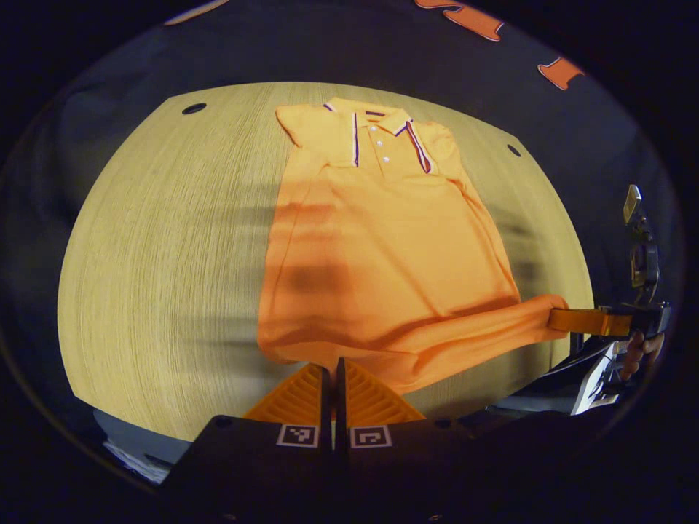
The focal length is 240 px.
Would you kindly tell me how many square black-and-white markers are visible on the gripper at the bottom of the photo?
Two
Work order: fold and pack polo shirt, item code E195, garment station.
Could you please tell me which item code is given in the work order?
Item code E195
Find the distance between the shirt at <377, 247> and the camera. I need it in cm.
28.8 cm
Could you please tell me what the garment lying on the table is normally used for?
It is normally worn on the upper body as clothing.
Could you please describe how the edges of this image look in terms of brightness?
The edges and corners are very dark, with a rounded black border around the view.
